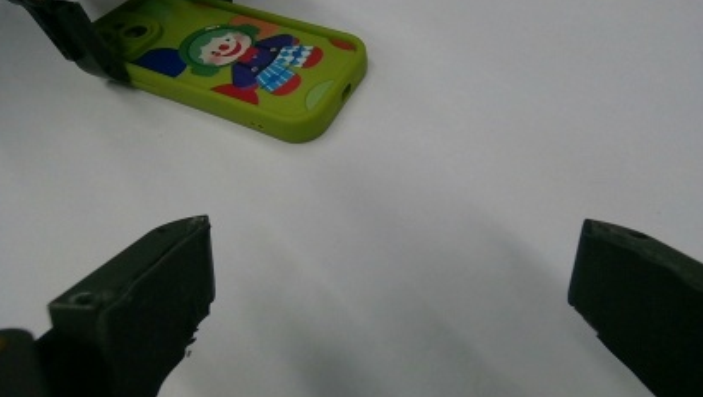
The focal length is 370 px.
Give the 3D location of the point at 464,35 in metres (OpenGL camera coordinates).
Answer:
(0.069, 0.099, -0.225)

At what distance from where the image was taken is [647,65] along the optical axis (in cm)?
20.8

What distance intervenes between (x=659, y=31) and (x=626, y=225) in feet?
0.516

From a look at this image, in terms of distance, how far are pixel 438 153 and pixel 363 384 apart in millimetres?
104

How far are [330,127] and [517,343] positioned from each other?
0.121 metres

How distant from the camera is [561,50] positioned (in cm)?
21.6

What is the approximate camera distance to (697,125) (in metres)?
0.181

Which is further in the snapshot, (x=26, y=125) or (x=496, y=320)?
(x=26, y=125)

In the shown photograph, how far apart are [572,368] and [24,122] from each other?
0.862 feet

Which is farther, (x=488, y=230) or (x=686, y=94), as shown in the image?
(x=686, y=94)

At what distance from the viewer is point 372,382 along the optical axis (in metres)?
0.119

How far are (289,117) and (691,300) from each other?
0.483ft

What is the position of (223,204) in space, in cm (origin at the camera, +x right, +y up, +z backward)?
(-5.4, -0.3, -15.7)

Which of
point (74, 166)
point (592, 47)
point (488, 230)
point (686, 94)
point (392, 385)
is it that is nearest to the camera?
point (392, 385)

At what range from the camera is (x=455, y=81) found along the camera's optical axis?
0.659 feet

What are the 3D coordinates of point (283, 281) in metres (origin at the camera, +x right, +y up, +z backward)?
(-0.025, -0.031, -0.138)

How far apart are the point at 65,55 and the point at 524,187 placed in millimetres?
225

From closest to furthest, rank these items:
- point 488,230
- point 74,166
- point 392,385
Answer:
point 392,385 → point 488,230 → point 74,166

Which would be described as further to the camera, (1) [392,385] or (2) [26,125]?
(2) [26,125]

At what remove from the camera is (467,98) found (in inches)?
7.61

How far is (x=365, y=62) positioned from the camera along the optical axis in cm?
19.8

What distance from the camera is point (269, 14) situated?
215mm

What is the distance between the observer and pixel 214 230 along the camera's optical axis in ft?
0.494
